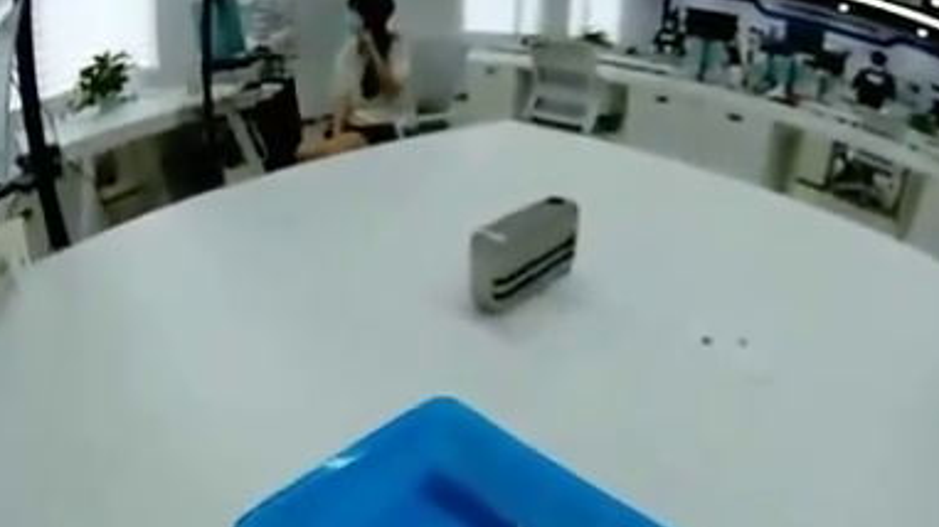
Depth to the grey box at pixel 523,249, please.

Around 15.8 in.

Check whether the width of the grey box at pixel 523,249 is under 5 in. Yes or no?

yes

